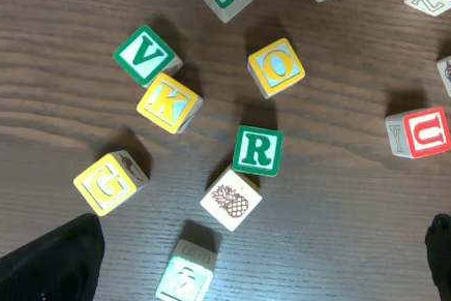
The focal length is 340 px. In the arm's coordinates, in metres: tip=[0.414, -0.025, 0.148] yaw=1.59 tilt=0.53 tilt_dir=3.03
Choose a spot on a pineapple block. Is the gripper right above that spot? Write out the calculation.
Pineapple block: at (233, 197)
Where the gripper would land: (245, 179)
Error right in the image ≈ -0.007 m
Error up in the image ≈ -0.011 m
Image right, in the arm's axes = (cos(yaw), sin(yaw)) = (cos(1.59), sin(1.59)) = (-0.019, 1.000)
Image up, in the arm's axes = (-sin(yaw), cos(yaw)) = (-1.000, -0.019)
Move = error right × image right + error up × image up = -0.007 × (-0.019, 1.000) + (-0.011) × (-1.000, -0.019) = (0.011, -0.007) m
Goal = tip + move = (0.414, -0.025) + (0.011, -0.007) = (0.425, -0.032) m
Distance to move = √(0.011² + (-0.007)²) = 0.013 m
Lined up (within 0.02 m)? 0.013 < 0.02, so yes
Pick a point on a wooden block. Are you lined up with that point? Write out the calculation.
Wooden block: at (109, 182)
Where the gripper would land: (245, 179)
Error right in the image ≈ -0.087 m
Error up in the image ≈ -0.002 m
Image right, in the arm's axes = (cos(yaw), sin(yaw)) = (cos(1.59), sin(1.59)) = (-0.019, 1.000)
Image up, in the arm's axes = (-sin(yaw), cos(yaw)) = (-1.000, -0.019)
Move = error right × image right + error up × image up = -0.087 × (-0.019, 1.000) + (-0.002) × (-1.000, -0.019) = (0.004, -0.087) m
Goal = tip + move = (0.414, -0.025) + (0.004, -0.087) = (0.418, -0.112) m
Distance to move = √(0.004² + (-0.087)²) = 0.087 m
Lined up (within 0.02 m)? 0.087 ≥ 0.02, so no
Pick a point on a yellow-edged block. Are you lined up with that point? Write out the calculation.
Yellow-edged block: at (169, 104)
Where the gripper would land: (245, 179)
Error right in the image ≈ -0.050 m
Error up in the image ≈ 0.048 m
Image right, in the arm's axes = (cos(yaw), sin(yaw)) = (cos(1.59), sin(1.59)) = (-0.019, 1.000)
Image up, in the arm's axes = (-sin(yaw), cos(yaw)) = (-1.000, -0.019)
Move = error right × image right + error up × image up = -0.050 × (-0.019, 1.000) + 0.048 × (-1.000, -0.019) = (-0.047, -0.051) m
Goal = tip + move = (0.414, -0.025) + (-0.047, -0.051) = (0.367, -0.076) m
Distance to move = √((-0.047)² + (-0.051)²) = 0.069 m
Lined up (within 0.02 m)? 0.069 ≥ 0.02, so no
